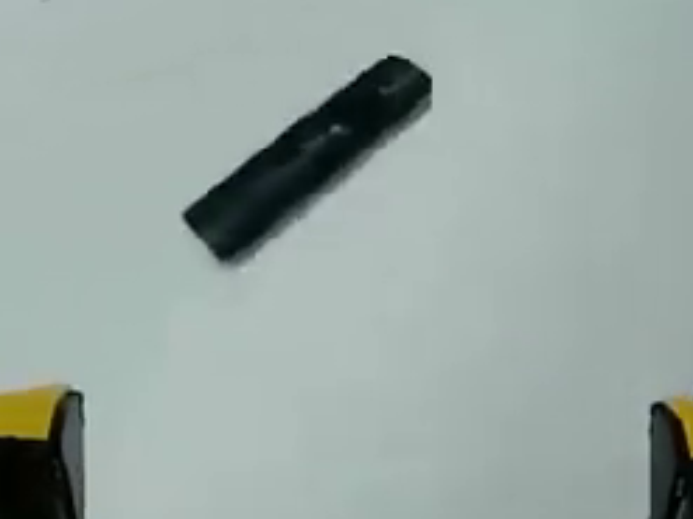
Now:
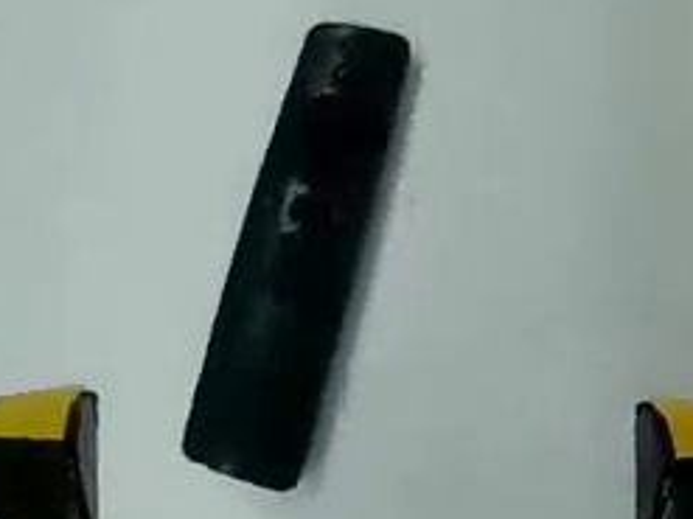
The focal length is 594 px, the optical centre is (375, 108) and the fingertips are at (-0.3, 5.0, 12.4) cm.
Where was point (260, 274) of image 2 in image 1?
[283, 156]
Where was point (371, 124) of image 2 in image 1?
[387, 116]
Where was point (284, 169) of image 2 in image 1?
[331, 117]
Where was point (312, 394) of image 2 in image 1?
[263, 222]
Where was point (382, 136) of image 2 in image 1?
[384, 126]
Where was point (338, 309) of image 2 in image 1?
[299, 196]
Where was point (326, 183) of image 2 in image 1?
[358, 131]
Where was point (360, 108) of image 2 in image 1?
[389, 104]
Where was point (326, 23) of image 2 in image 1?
[401, 59]
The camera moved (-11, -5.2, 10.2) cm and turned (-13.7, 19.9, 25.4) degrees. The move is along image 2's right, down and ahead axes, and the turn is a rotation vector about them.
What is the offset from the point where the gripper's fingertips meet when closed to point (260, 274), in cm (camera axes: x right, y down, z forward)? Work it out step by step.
In image 1: (283, 156)
Lens distortion: small
Corrected for the turn = (283, 156) rotated by (13.7, -19.9, -25.4) degrees = (58, 103)
Shift in x = 58 - 260 = -202 px
Pixels from centre = 58 - 375 = -317 px
Depth = (focal length * move right - pixels from centre * move ahead) / shift = (594 * (-11) - (-317) * 10.2) / (-202) = (-6534 - (-3233.4)) / (-202) = -3300.6 / (-202) = 16.3 cm
Right of the camera ≈ -3.3 cm
Down from the camera ≈ 4.7 cm
Offset = (right, down, depth) - fingertips = (-3.3, 4.7, 16.3) - (-0.3, 5.0, 12.4) = (-3.0, -0.3, 3.9) cm
Between the fingers? no
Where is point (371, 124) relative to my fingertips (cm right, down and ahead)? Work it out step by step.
In image 1: (387, 116)
Lens distortion: small
Corrected for the turn = (387, 116) rotated by (13.7, -19.9, -25.4) degrees = (146, 13)
Shift in x = 146 - 371 = -225 px
Pixels from centre = 146 - 375 = -229 px
Depth = (focal length * move right - pixels from centre * move ahead) / shift = (594 * (-11) - (-229) * 10.2) / (-225) = (-6534 - (-2335.8)) / (-225) = -4198.2 / (-225) = 18.7 cm
Right of the camera = (x - centre x) * depth / focal length = (371 - 375) * 18.7 / 594 = -0.1 cm
Down from the camera = (y - centre y) * depth / focal length = (124 - 108) * 18.7 / 594 = 0.5 cm
Offset = (right, down, depth) - fingertips = (-0.1, 0.5, 18.7) - (-0.3, 5.0, 12.4) = (0.2, -4.5, 6.3) cm
Between the fingers? no
